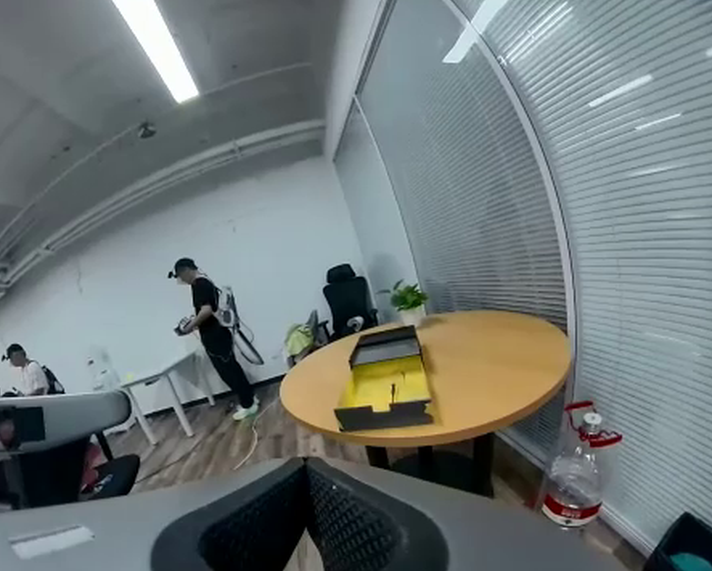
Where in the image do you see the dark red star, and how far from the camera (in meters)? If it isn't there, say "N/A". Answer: N/A
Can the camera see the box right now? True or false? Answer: True
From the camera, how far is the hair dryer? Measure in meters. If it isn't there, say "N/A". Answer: N/A
